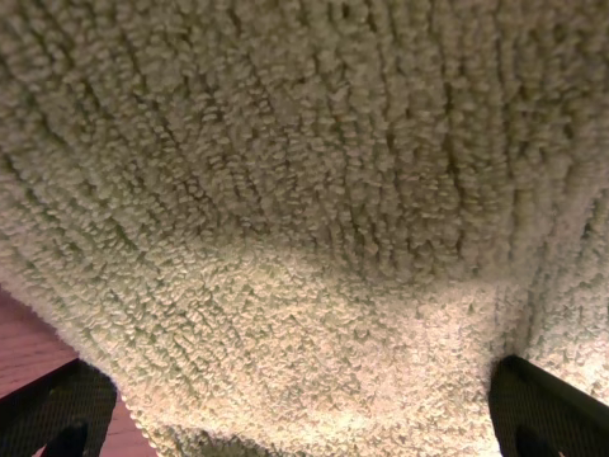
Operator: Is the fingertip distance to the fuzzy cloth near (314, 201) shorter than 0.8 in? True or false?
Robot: false
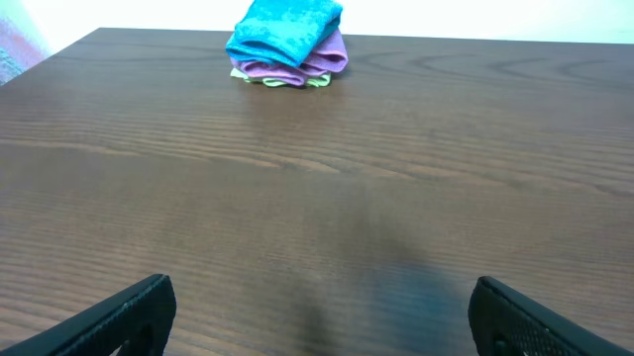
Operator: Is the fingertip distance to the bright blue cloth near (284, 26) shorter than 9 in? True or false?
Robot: false
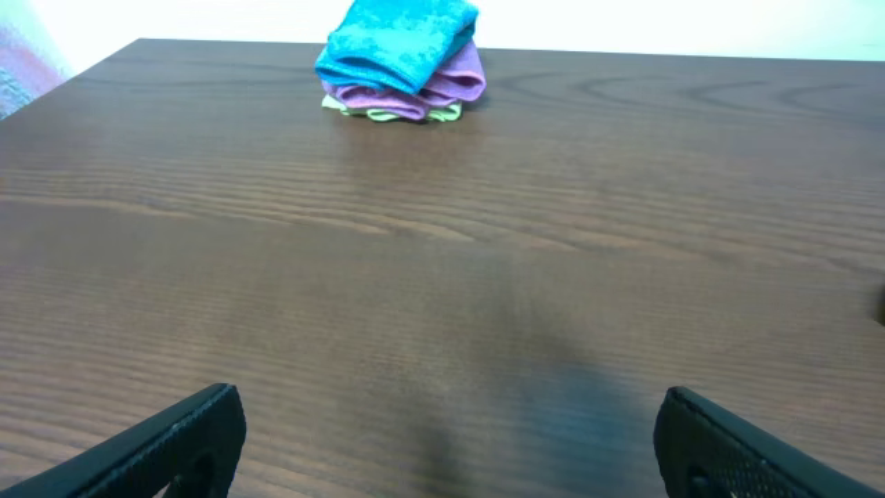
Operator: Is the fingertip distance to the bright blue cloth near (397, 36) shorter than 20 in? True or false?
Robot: true
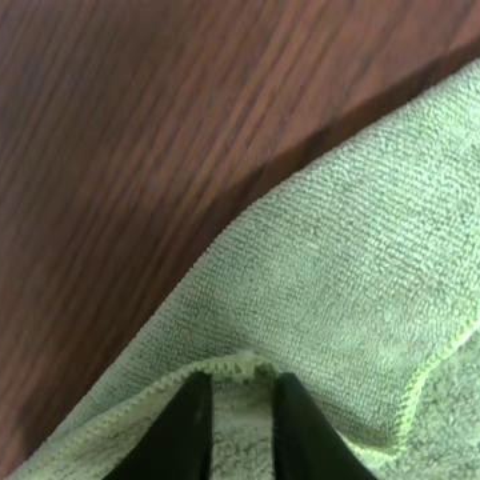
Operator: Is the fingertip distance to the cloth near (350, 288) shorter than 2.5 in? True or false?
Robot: true
